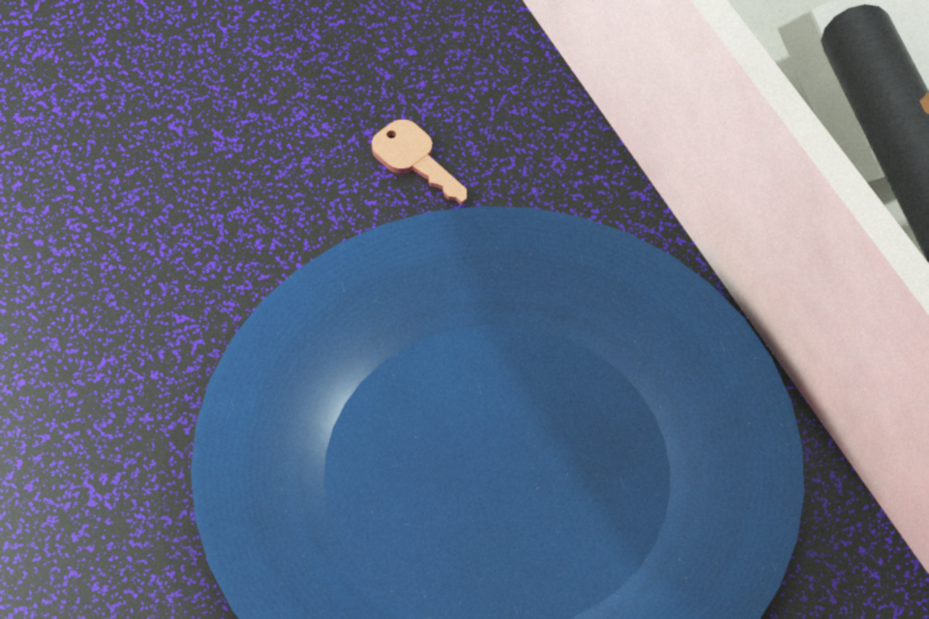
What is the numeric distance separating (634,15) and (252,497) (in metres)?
0.222

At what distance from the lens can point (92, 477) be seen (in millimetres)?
859

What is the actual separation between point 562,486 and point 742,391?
0.074 meters

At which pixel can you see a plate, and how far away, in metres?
[496, 433], 0.866 metres

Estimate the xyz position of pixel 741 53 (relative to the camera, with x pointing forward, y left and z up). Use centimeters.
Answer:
(81.1, -9.3, 8.6)

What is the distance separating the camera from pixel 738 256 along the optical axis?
88.0cm

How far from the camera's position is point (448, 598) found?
2.727 feet

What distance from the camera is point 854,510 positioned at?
0.855 meters

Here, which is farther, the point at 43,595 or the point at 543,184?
the point at 543,184

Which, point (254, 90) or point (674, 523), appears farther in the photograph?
point (254, 90)

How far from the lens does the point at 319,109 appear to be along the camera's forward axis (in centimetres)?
94.6

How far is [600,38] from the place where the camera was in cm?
91.6

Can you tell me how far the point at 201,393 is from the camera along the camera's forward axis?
878 mm

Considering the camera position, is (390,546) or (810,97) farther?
(810,97)

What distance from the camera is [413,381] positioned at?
2.877 feet

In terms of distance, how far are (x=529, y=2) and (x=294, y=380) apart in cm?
20.0

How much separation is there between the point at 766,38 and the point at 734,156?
133 millimetres

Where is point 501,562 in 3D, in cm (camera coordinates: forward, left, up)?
(83.9, -1.3, -8.8)
